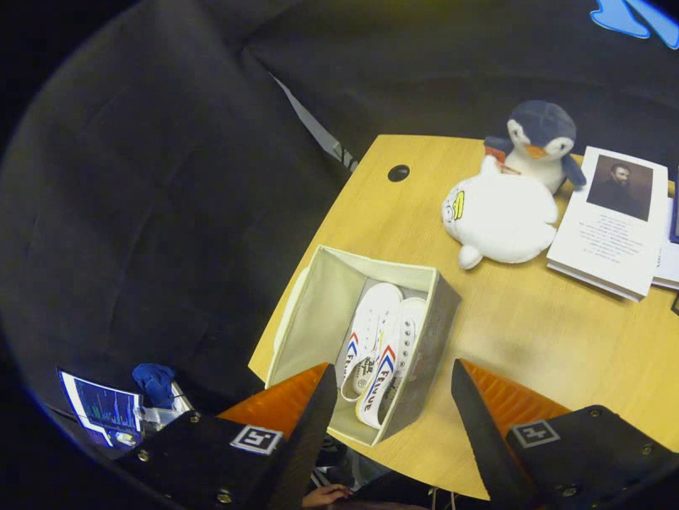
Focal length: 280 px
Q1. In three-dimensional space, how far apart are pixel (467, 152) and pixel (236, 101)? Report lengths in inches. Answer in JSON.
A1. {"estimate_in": 27.5}

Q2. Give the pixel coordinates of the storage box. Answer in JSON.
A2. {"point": [316, 315]}

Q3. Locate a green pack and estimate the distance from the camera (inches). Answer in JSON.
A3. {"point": null, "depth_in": null}

